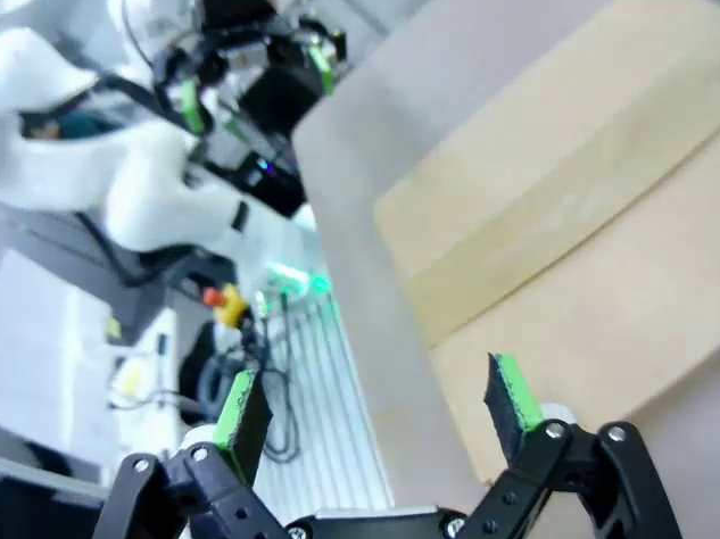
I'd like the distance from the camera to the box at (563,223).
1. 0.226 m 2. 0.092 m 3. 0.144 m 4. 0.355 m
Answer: 1
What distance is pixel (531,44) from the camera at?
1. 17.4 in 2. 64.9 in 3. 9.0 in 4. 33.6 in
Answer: 1
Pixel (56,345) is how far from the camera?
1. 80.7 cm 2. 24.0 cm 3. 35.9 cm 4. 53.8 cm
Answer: 1
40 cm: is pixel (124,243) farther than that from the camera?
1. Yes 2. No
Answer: 1
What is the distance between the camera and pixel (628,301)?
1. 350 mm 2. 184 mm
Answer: 2
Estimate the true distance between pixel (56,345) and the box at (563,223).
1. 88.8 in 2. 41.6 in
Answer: 2
